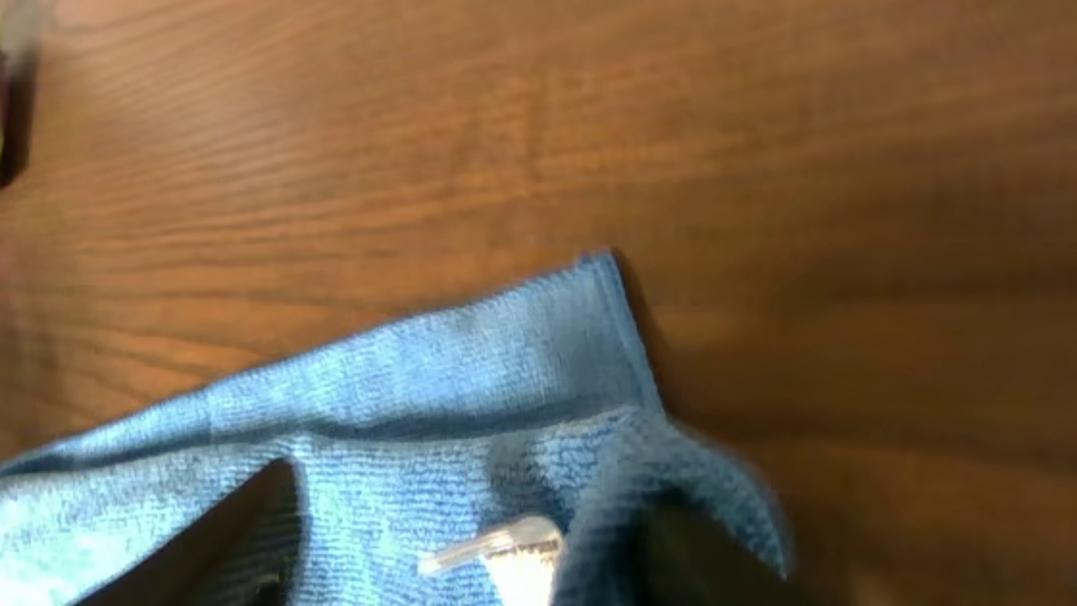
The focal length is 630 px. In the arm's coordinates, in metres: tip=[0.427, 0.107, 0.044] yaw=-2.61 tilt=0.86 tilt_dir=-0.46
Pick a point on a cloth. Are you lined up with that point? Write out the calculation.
Cloth: pixel (470, 418)
Where the gripper would land, going straight down: (562, 493)
Gap right in the image ≈ -0.029 m
Gap up in the image ≈ 0.016 m
Image right, in the arm's axes = (cos(yaw), sin(yaw)) = (cos(-2.61), sin(-2.61)) = (-0.862, -0.507)
Image up, in the arm's axes = (-sin(yaw), cos(yaw)) = (0.507, -0.862)
Move = gap right × image right + gap up × image up = -0.029 × (-0.862, -0.507) + 0.016 × (0.507, -0.862) = (0.033, 0.001) m
New position = tip + move = (0.427, 0.107) + (0.033, 0.001) = (0.460, 0.108) m
Length of the move = √(0.033² + 0.001²) = 0.033 m
Lined up (within 0.02 m)? 0.033 ≥ 0.02, so no
